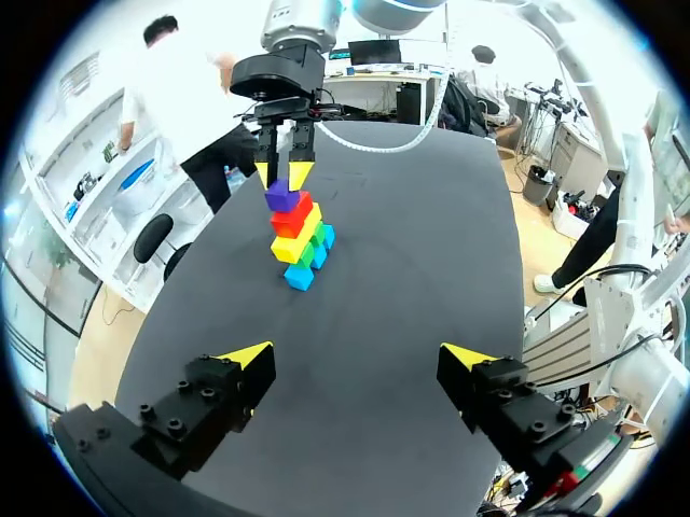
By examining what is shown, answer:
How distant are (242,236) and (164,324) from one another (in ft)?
0.830

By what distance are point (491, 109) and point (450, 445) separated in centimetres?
222.6

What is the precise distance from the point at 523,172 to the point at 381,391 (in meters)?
2.549

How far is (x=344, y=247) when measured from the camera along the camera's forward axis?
383 millimetres

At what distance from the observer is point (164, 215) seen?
35.14 inches

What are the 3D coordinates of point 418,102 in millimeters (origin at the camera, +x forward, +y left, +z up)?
(1889, -670, 1696)

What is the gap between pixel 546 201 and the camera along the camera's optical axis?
4.725 feet

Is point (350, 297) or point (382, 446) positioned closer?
point (382, 446)

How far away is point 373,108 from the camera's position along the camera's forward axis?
268.6 centimetres

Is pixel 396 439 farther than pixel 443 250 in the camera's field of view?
No

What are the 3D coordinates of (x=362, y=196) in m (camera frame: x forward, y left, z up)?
(0.458, -0.016, 0.139)

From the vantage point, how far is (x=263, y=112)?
8.25 inches

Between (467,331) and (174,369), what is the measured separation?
47.7cm

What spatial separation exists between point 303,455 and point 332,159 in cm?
63.3

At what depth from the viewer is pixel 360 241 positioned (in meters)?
0.387

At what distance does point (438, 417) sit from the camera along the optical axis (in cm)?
21.6

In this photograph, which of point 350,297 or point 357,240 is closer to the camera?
point 350,297

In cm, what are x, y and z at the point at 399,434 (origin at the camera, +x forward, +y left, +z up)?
(21.0, -5.3, -20.4)

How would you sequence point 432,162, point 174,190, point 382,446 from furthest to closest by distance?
1. point 174,190
2. point 432,162
3. point 382,446

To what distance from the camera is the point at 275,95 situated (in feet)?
0.614

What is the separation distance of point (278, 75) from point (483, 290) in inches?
14.89

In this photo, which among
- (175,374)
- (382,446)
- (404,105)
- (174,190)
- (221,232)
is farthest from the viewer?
(404,105)

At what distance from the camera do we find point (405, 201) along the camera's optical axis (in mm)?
436
